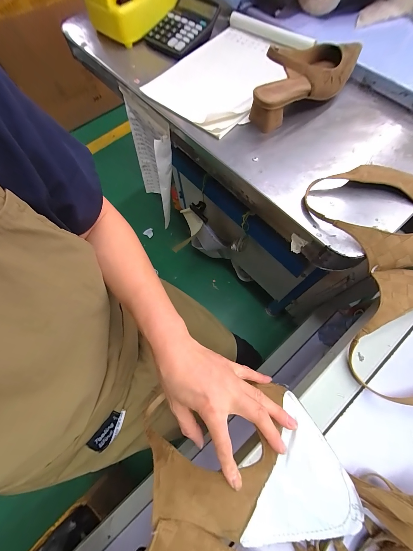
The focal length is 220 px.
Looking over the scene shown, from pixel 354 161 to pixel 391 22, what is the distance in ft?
1.295

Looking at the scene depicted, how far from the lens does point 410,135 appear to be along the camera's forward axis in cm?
38.4

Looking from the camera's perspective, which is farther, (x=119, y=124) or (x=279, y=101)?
(x=119, y=124)

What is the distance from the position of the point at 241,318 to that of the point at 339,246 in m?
0.818

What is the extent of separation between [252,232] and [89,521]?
3.392ft

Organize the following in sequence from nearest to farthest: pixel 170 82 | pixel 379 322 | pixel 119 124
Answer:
pixel 379 322 → pixel 170 82 → pixel 119 124

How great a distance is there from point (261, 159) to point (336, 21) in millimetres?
436

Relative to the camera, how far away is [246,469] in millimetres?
240

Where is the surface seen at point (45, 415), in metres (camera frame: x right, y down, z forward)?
(-0.159, 0.139, 0.222)

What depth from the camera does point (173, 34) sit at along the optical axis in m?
0.503

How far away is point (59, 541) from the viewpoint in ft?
2.180

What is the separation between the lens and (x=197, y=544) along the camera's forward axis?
0.695ft

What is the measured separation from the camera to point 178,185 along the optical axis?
91.9 cm

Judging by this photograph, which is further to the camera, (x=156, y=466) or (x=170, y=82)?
(x=170, y=82)

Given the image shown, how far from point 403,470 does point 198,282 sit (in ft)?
3.124

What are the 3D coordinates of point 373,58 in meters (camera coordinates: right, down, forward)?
(0.411, -0.535, 0.553)

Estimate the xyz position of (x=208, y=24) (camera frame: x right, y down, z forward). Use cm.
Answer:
(0.5, -55.1, 49.2)

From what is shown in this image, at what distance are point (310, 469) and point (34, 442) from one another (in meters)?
0.275

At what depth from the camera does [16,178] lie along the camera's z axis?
0.173 metres

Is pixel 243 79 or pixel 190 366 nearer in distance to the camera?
pixel 190 366

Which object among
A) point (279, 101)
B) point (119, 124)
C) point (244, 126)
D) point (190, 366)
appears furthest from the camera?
point (119, 124)

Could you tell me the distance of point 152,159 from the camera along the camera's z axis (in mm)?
643

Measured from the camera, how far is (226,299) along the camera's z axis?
3.623ft
